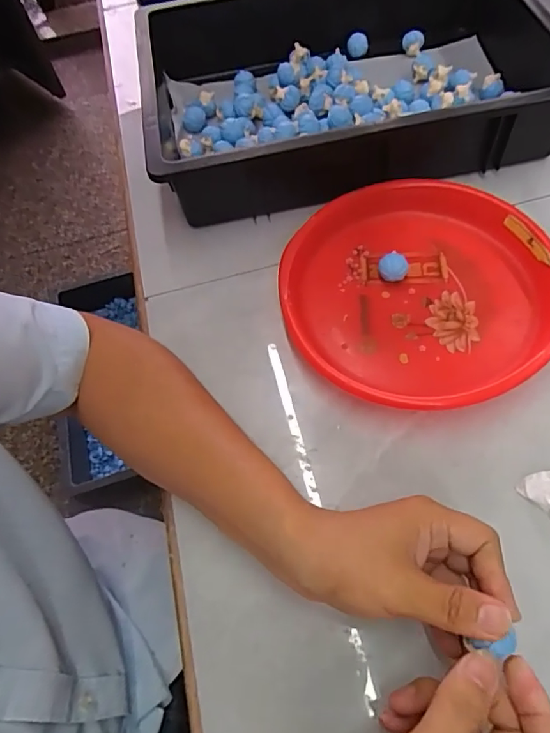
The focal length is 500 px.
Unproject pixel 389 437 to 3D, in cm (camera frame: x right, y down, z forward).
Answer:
(9.6, 5.9, 41.7)

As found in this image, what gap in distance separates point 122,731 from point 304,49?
76.4 cm

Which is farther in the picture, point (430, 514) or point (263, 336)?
point (263, 336)

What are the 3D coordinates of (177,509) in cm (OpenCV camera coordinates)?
(-7.8, 11.6, 41.3)

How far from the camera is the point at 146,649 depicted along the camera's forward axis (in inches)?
18.89

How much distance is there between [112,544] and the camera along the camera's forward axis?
542 millimetres

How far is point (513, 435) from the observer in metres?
0.401

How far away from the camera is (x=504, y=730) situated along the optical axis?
0.279 m

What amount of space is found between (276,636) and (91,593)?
0.540ft

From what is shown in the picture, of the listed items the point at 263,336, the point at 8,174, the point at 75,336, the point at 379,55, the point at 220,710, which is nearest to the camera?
the point at 220,710

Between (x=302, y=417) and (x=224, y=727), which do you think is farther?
(x=302, y=417)

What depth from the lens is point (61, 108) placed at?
6.291 feet

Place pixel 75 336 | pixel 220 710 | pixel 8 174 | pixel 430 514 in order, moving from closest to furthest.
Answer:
pixel 430 514
pixel 220 710
pixel 75 336
pixel 8 174

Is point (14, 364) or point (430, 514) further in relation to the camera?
point (14, 364)

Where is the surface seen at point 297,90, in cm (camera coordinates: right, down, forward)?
(2.8, -32.6, 59.1)

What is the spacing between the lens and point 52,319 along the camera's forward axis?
391 mm

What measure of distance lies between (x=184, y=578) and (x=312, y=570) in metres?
0.127

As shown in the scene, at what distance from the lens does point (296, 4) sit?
0.622 m

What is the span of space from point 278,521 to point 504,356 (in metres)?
0.244

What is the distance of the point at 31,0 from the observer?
88.50 inches

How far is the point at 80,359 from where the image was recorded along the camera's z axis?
15.31 inches

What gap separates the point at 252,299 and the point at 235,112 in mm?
255

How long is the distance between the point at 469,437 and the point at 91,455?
0.999 meters
